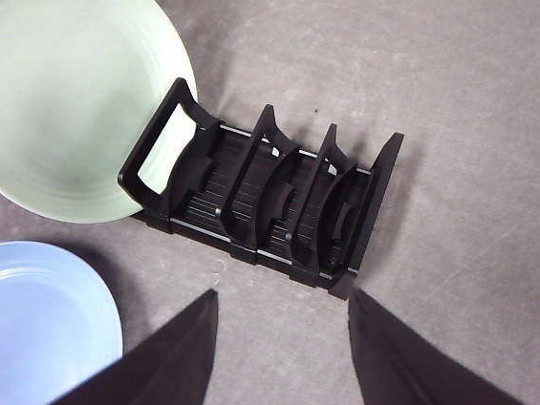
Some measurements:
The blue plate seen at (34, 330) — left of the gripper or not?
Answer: Yes.
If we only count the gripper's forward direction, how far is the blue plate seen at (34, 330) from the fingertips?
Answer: 18.3cm along the approach axis.
